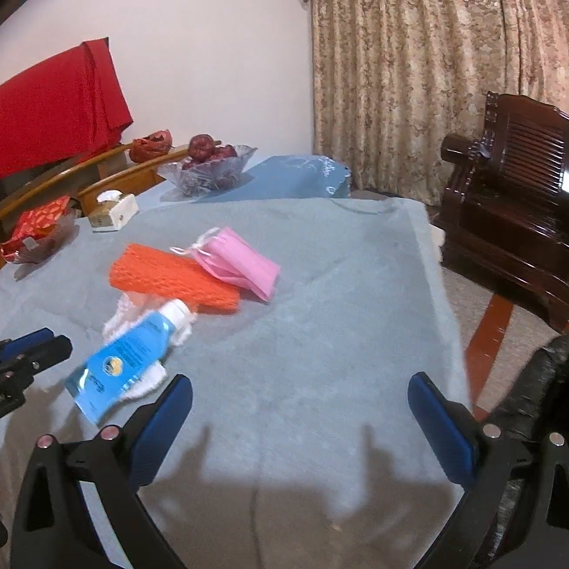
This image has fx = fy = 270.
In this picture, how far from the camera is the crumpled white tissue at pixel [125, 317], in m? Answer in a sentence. The z-distance from the camera to the crumpled white tissue at pixel [125, 317] is 0.21 m.
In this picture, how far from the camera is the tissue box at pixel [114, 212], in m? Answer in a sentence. The z-distance from the camera to the tissue box at pixel [114, 212] is 0.48 m.
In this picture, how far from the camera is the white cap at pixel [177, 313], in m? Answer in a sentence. The z-distance from the camera to the white cap at pixel [177, 313] is 0.23 m.
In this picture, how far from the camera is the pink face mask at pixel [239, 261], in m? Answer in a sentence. The z-distance from the camera to the pink face mask at pixel [239, 261] is 0.25 m.
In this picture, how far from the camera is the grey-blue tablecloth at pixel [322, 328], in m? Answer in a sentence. The z-distance from the camera to the grey-blue tablecloth at pixel [322, 328] is 0.23 m.
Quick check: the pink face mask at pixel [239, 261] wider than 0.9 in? yes
